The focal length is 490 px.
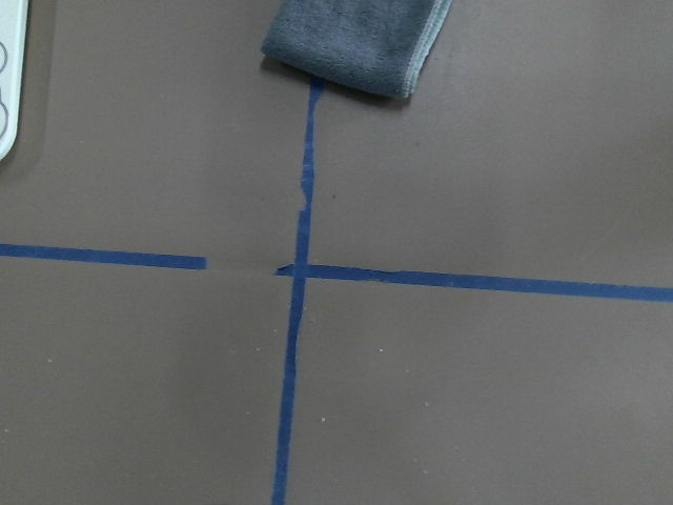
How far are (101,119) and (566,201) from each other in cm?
36.2

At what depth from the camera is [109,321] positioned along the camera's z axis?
0.373 m

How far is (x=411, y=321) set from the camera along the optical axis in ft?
1.175

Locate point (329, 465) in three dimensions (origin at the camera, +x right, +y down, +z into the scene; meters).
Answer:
(-0.006, 0.157, 0.355)

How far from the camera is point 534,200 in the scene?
35.8cm

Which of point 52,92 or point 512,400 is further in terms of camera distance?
point 52,92

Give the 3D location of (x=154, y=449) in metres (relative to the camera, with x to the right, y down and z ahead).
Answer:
(-0.138, 0.149, 0.364)

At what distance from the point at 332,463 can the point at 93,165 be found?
29.3 cm

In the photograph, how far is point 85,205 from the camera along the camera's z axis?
1.250ft

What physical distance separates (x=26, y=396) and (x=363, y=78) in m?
0.351

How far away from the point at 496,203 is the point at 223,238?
0.679 ft

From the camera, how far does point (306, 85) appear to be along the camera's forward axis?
0.375m

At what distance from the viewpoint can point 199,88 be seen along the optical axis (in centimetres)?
38.1

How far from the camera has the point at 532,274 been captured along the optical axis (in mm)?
354

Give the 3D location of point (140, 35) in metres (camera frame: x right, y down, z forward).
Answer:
(-0.158, -0.172, 0.387)

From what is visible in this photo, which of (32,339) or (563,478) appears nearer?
(563,478)

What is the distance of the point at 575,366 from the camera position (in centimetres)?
34.8

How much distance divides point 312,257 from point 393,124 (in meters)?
0.118

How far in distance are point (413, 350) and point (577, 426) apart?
12.7 cm

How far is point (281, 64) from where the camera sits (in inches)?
14.88

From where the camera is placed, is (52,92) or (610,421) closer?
(610,421)
